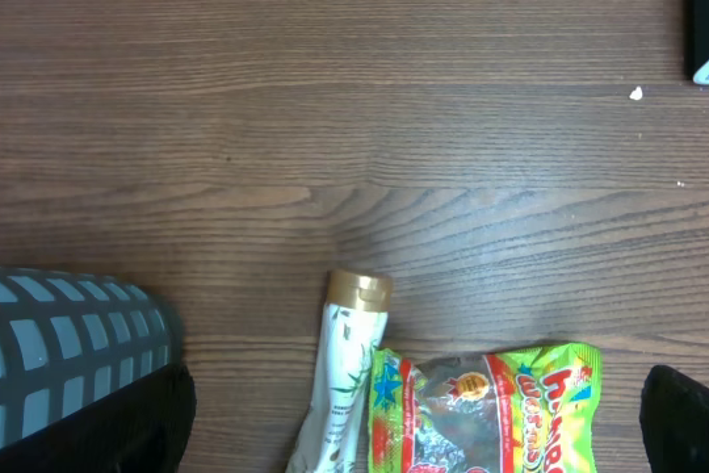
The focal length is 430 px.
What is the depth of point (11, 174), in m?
0.353
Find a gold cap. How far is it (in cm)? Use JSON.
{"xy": [360, 289], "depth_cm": 30.2}
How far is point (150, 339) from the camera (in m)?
0.277
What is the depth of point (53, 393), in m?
0.197
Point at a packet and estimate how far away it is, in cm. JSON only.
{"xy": [482, 413], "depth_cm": 30.5}
